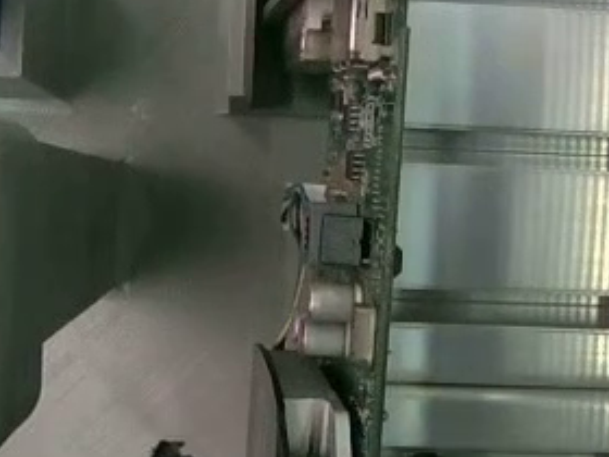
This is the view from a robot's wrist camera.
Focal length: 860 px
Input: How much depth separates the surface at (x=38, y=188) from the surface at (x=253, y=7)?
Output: 8.5 cm.
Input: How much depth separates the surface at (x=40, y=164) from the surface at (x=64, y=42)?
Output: 11.0 cm.
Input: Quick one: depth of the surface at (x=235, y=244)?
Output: 20.6 cm.
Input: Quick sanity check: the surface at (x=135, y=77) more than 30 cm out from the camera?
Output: No.
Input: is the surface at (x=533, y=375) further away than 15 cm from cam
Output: Yes.
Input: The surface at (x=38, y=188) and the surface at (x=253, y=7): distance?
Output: 9.5 cm.
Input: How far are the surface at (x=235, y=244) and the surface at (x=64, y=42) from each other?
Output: 6.1 cm.
